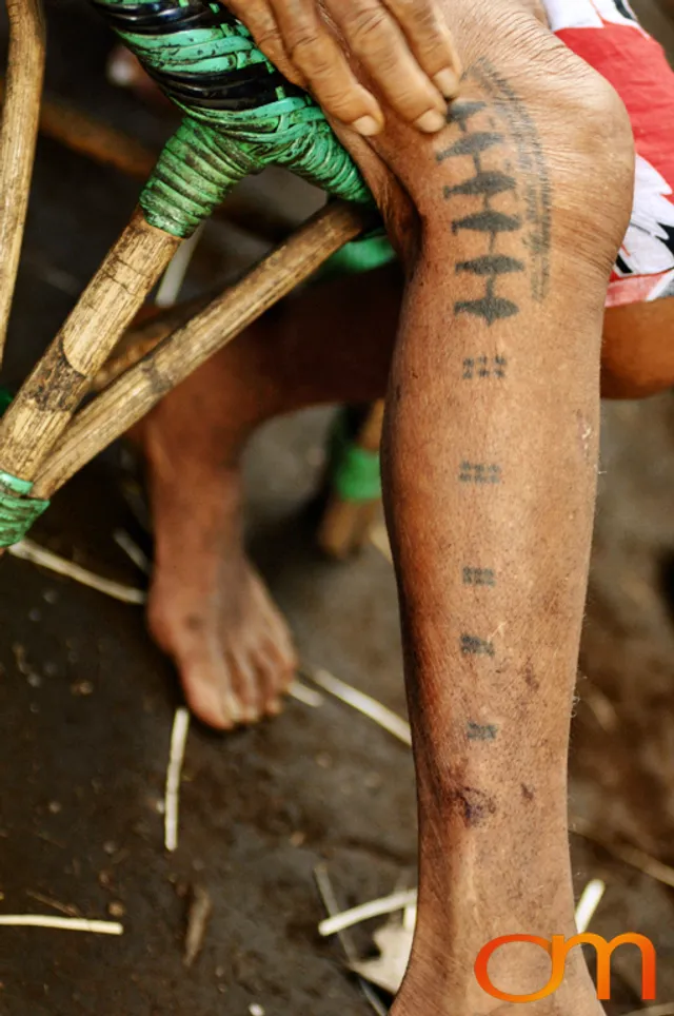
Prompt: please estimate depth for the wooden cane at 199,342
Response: about 666 millimeters

